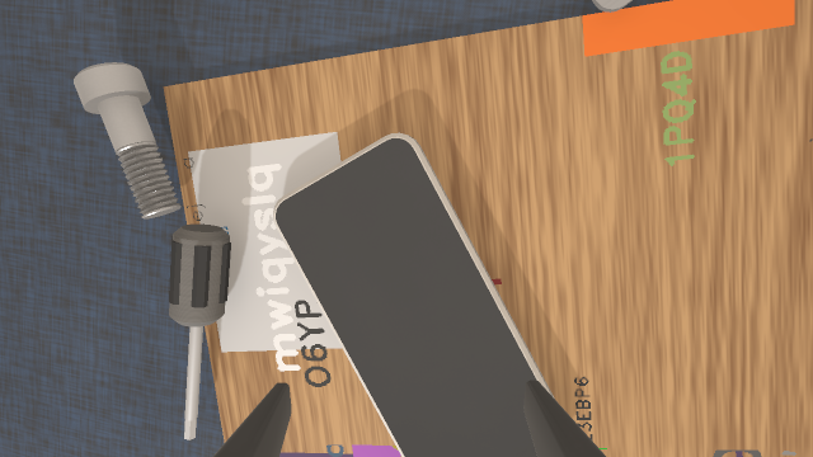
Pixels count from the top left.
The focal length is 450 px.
**Question:** Is the bolt at pixel x=128, y=131 further left than the gripper is?
**Answer:** yes

**Question:** Exercise: find the lateral displacement from the fingertips to the phone at pixel x=412, y=304. Use mm. Digits only. Positive means right.
**Answer:** +2

**Question:** Is the screwdriver at pixel x=197, y=296 left or right of the gripper, and by how much? Use mm. Digits only. Count right as positive.
**Answer:** -85

**Question:** How far sideways must you move the gripper to be aligned with the spot at pixel x=391, y=258? Use mm. Digits only. Use signs: + is right.
**Answer:** -6

**Question:** Along the approach vector, what's the offset from the TCP to the screwdriver at pixel x=197, y=296? Use mm. Digits only.
**Answer:** 67

**Question:** Identify whether the end effector should move up or down in the wrist image to point at the bolt at pixel x=128, y=131.
**Answer:** up

**Question:** Would a move to the left bring the gripper in line with the spot at pixel x=18, y=262?
**Answer:** yes

